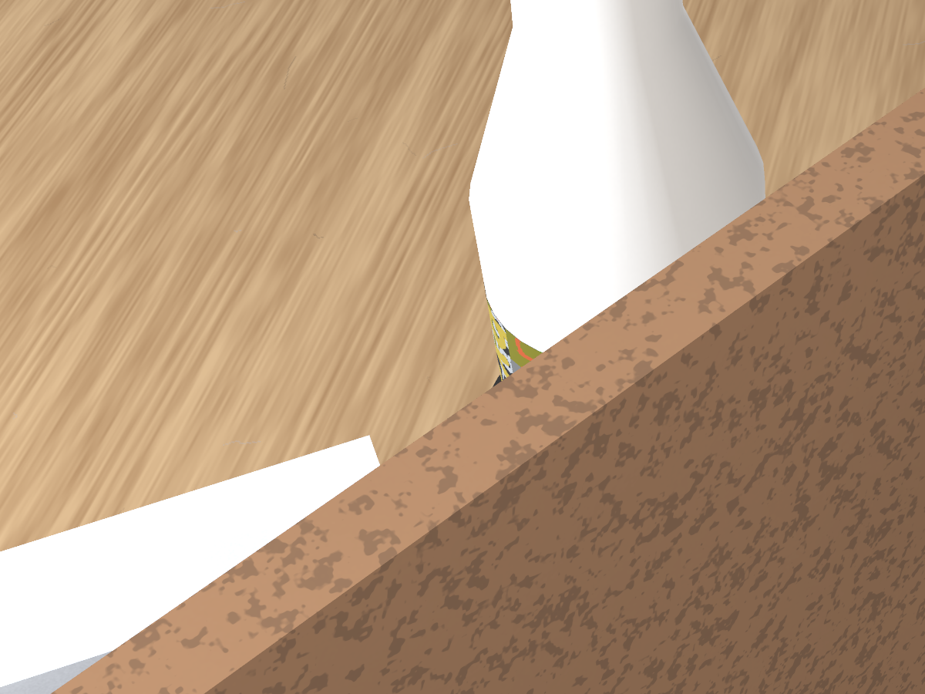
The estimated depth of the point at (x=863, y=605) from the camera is 26.4 cm.
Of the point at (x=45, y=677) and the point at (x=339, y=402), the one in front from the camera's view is the point at (x=45, y=677).
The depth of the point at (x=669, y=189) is 32.2 cm.
